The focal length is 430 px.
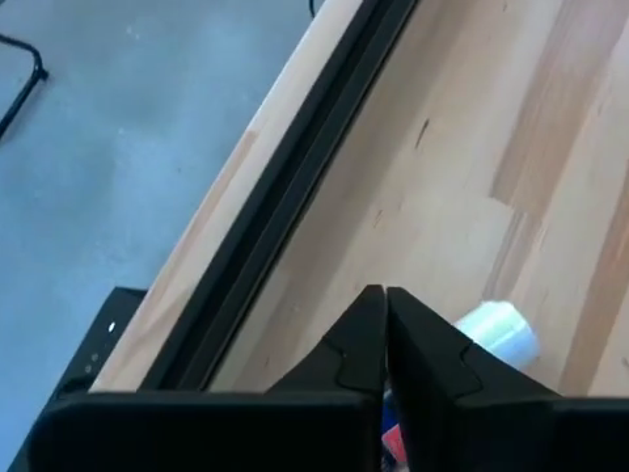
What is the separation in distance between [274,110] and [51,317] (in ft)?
3.659

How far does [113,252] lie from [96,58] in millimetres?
576

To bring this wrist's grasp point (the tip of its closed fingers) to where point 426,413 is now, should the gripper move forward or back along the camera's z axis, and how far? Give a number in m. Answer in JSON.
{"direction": "back", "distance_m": 0.039}

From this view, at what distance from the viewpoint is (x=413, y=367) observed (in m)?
0.075

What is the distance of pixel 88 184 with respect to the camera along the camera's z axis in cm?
116.4

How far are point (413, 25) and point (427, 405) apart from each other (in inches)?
7.76

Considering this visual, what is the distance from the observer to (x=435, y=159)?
193mm

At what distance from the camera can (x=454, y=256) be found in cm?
18.2

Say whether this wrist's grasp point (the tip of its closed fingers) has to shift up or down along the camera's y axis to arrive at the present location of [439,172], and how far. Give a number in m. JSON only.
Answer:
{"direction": "up", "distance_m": 0.049}

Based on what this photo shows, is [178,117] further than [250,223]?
Yes

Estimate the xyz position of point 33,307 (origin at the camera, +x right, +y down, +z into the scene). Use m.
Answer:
(-0.693, 0.177, 1.100)

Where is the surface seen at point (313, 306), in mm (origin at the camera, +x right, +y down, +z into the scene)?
(0, 30, 183)

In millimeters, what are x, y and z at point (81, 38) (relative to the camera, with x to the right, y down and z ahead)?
(-668, -569, 1275)

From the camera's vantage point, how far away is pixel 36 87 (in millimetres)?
1249

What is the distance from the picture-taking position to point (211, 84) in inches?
47.19

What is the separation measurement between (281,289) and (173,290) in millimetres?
46

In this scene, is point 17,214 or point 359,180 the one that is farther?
point 17,214

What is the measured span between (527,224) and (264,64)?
1144mm

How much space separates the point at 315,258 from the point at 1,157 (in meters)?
1.339

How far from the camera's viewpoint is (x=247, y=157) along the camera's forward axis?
0.199 meters

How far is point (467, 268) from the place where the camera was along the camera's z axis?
18.0 cm

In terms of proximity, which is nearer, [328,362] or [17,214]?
[328,362]

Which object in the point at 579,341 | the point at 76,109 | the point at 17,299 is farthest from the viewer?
the point at 76,109

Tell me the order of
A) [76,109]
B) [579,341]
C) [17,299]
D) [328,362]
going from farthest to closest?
[76,109] > [17,299] > [579,341] > [328,362]

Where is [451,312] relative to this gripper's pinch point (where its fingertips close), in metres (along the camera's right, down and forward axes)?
(0.039, 0.013, 0.068)

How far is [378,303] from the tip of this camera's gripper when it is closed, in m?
0.017

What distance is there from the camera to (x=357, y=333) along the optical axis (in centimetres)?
7.7
